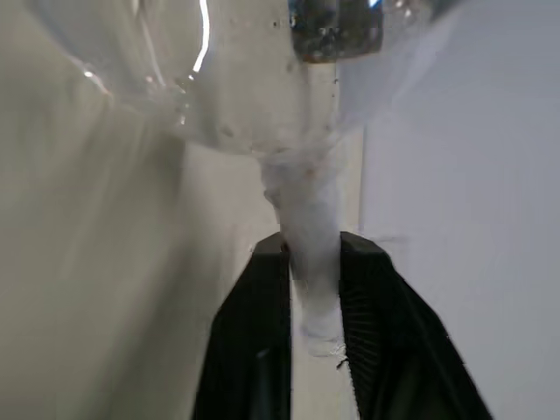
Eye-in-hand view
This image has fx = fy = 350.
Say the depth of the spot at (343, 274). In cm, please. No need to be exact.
8 cm
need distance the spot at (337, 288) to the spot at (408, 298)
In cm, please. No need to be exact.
2 cm
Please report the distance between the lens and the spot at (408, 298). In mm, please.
67 mm
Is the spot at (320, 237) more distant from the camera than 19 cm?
No
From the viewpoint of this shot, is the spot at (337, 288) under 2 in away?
No
